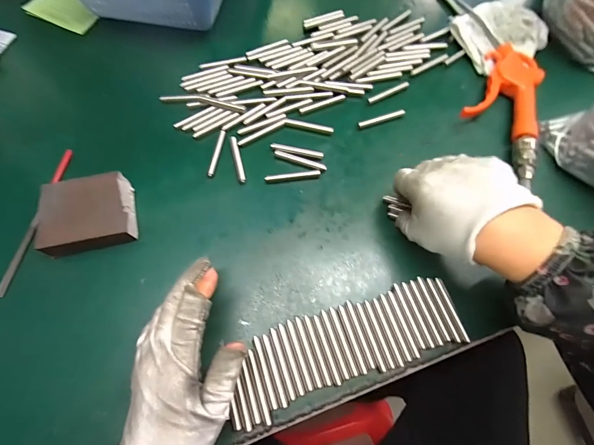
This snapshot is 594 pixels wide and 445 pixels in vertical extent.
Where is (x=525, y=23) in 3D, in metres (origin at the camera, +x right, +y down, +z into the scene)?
(0.298, -0.260, 0.414)

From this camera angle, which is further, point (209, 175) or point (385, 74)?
point (385, 74)

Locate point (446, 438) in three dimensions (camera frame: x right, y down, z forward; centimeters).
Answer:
(27.1, 39.3, 57.5)

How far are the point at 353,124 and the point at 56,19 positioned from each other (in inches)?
17.28

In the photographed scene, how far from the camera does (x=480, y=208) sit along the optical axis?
22.4cm

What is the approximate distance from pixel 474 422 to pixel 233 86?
681 millimetres

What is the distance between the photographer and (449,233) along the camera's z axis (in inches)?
9.31

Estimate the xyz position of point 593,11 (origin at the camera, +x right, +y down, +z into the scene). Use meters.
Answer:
(0.342, -0.244, 0.365)

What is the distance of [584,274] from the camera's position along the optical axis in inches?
7.57

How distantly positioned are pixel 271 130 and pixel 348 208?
128 mm

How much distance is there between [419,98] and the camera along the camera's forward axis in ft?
1.275

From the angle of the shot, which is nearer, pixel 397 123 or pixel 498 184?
pixel 498 184

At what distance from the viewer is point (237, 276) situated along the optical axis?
0.306 metres

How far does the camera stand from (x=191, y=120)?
1.205 feet

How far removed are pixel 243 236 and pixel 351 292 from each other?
120 millimetres

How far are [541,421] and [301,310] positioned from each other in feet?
1.251

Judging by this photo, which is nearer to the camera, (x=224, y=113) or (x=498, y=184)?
(x=498, y=184)

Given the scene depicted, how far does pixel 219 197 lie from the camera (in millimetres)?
337

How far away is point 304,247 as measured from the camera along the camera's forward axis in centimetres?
31.3

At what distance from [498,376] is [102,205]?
2.186ft

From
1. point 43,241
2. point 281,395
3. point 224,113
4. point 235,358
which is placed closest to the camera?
point 235,358

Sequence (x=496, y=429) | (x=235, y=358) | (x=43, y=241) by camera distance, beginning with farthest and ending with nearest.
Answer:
(x=496, y=429) > (x=43, y=241) > (x=235, y=358)

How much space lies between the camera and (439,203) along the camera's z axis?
0.798 feet
